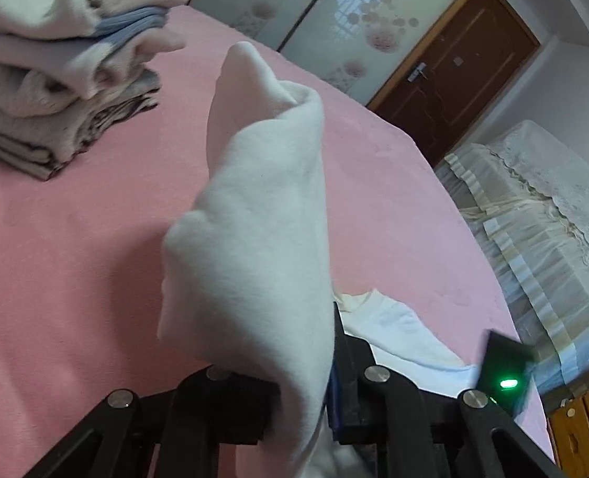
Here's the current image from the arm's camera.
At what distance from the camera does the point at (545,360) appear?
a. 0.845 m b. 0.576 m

a

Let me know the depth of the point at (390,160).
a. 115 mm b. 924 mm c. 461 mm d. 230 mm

b

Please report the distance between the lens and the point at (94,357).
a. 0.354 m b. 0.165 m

b

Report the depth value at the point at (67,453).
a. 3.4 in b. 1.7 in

b

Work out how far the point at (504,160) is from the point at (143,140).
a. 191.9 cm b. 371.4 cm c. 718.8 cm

a

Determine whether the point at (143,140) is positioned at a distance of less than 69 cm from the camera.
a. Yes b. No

a

